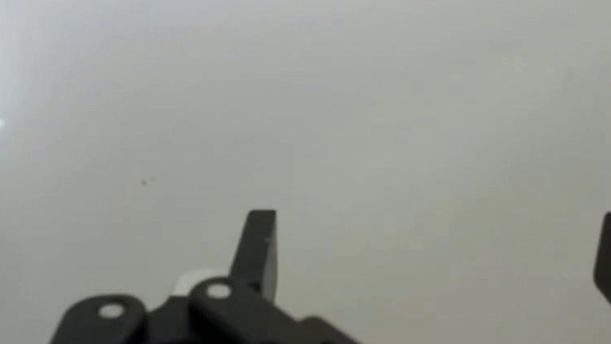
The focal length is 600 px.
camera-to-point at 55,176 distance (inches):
9.7
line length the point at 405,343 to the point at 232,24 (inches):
7.5
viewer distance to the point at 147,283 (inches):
10.7
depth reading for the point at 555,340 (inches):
13.9
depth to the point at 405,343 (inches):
12.7
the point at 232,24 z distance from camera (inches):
9.7
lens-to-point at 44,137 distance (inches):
9.4
